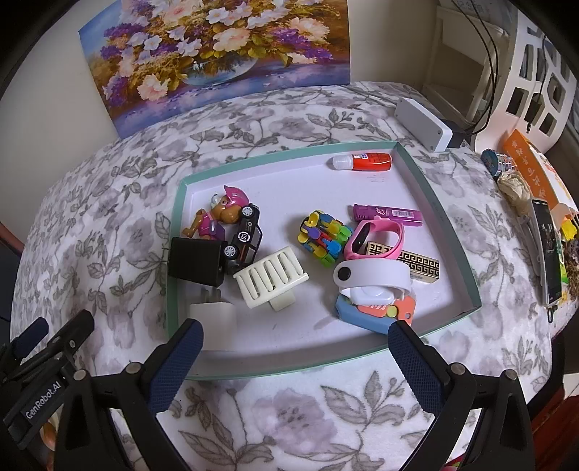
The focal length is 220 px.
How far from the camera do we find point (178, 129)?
1.173 ft

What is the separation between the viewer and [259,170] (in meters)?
0.264

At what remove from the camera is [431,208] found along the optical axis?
21.8cm

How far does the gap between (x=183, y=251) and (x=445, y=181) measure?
34.3 cm

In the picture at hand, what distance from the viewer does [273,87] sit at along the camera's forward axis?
1.250ft

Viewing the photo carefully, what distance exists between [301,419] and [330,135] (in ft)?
1.179

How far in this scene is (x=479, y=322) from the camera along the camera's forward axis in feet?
0.567

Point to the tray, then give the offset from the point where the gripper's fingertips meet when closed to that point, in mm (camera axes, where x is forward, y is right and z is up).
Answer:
(325, 362), offset (28, 24, -46)

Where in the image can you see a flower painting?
(217, 55)

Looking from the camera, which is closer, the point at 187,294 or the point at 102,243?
the point at 187,294

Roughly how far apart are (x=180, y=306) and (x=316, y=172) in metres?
0.220

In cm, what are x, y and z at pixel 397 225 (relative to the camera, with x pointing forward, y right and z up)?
(19.9, 10.1, 2.9)

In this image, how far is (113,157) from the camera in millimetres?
366

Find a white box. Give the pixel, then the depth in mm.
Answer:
[423,122], 264 mm

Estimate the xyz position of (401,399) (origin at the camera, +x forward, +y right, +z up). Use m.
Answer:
(0.156, 0.099, -0.132)

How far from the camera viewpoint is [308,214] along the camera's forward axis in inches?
9.44

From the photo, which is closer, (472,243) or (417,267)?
(417,267)

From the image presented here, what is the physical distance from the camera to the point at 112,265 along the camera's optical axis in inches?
9.41

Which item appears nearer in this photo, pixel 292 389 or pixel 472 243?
pixel 292 389

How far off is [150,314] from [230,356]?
109 mm
